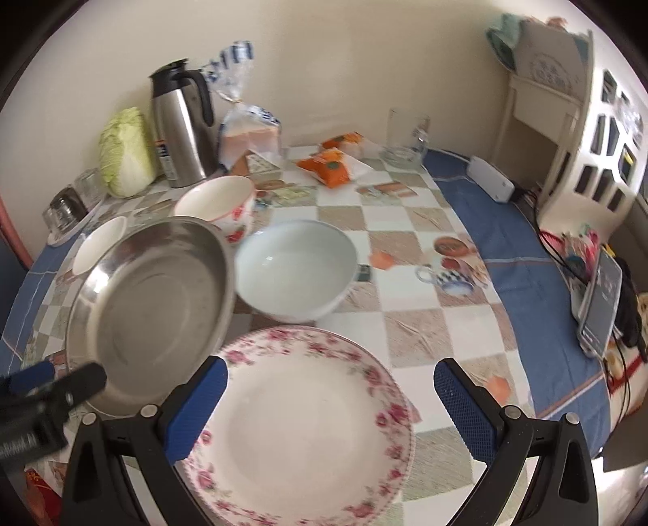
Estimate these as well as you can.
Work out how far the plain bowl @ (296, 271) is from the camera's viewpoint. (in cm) 25.9
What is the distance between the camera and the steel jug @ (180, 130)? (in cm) 35.0
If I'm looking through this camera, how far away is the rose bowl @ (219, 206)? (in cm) 33.4
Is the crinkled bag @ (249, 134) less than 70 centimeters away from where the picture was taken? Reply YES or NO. YES
